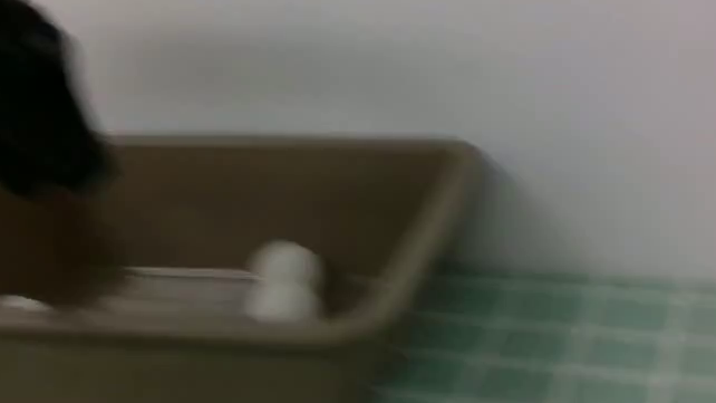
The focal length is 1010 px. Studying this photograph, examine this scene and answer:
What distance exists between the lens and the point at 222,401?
47.2cm

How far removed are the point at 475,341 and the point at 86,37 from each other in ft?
0.985

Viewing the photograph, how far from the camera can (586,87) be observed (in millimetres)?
562

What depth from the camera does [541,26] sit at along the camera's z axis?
557mm

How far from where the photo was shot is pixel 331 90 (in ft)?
1.981

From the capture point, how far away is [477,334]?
1.793ft

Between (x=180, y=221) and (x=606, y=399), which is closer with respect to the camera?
(x=606, y=399)

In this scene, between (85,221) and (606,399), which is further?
(85,221)

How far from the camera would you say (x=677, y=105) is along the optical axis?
1.812 ft

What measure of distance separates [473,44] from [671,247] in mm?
170

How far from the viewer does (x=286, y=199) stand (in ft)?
1.983

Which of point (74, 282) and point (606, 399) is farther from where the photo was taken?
point (74, 282)

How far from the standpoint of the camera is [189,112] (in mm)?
639

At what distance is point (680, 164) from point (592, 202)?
0.181ft

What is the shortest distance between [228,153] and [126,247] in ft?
0.354

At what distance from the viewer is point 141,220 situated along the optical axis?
639 mm

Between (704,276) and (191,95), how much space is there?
0.324 meters

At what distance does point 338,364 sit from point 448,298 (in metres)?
0.145

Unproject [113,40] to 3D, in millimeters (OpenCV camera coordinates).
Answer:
(-148, -97, 624)

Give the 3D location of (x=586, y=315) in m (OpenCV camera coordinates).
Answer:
(0.125, 0.062, 0.550)

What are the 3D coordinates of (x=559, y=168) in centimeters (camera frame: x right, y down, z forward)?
(11.8, -1.9, 59.0)
